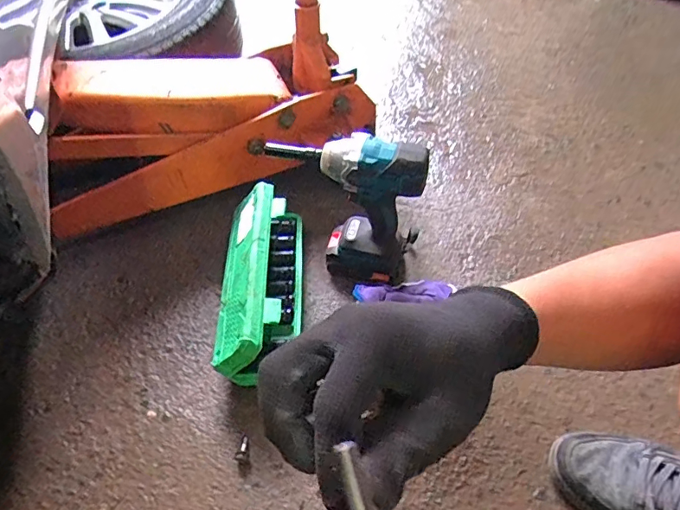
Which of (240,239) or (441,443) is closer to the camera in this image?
(441,443)

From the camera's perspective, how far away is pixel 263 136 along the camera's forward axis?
2.555ft

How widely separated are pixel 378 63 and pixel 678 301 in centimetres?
98.8

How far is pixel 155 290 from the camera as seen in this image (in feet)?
2.454

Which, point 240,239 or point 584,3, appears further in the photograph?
point 584,3

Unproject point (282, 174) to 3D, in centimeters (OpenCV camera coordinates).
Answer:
(-9.8, -13.7, 82.2)

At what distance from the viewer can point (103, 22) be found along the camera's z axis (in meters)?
0.913

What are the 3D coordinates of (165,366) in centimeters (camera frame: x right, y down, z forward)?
(-24.2, 15.4, 67.4)

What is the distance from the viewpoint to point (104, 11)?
931 millimetres

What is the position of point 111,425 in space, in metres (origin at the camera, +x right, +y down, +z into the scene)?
(-0.295, 0.220, 0.626)

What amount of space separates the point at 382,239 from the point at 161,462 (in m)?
0.403

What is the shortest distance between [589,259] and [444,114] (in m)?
0.710

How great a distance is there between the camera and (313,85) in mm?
780

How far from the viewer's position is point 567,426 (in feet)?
1.978

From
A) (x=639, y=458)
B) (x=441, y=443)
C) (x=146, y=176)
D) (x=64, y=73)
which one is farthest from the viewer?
(x=146, y=176)

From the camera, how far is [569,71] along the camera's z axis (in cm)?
108.0

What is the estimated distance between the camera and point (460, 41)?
1.146 m

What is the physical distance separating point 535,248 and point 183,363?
1.836ft

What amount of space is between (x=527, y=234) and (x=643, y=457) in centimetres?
36.1

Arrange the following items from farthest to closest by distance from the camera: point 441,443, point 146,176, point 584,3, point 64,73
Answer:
point 584,3
point 146,176
point 64,73
point 441,443

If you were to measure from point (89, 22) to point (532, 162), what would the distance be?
0.864 meters

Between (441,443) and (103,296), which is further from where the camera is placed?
(103,296)

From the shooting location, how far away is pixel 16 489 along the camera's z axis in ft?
1.932
